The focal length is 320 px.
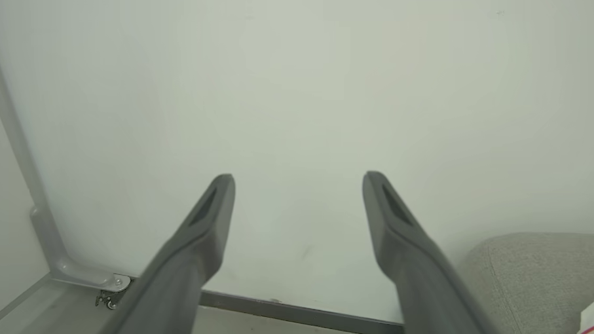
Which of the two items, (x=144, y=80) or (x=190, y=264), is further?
(x=144, y=80)

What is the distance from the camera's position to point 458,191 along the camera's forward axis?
498 mm

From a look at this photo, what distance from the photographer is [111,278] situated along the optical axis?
0.72 metres

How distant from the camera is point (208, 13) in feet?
1.53

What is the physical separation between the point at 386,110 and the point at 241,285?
0.48 meters

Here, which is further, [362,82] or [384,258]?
[362,82]

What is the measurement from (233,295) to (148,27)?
0.56 meters

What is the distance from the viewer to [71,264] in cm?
73.0

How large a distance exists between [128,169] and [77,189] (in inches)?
6.25

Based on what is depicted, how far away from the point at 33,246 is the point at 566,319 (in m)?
0.92

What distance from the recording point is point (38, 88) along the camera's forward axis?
588 mm

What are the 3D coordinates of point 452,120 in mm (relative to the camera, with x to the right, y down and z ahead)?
(214, -63, 456)

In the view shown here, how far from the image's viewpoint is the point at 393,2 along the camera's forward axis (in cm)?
41.2

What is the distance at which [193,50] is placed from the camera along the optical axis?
49.5cm

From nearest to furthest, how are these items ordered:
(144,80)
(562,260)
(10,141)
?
(562,260) < (144,80) < (10,141)

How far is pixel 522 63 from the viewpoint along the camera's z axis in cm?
40.8

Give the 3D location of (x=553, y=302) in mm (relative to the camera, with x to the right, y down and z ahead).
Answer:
(249, 132, 317)

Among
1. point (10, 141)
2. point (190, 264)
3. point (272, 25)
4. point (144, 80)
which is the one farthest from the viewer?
point (10, 141)

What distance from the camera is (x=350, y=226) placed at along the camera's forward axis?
57.0cm

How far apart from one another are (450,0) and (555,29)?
12.4 cm

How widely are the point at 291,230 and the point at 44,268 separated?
0.60 metres

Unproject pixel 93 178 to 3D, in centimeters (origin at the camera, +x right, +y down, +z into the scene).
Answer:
(-42.6, 2.4, 65.5)
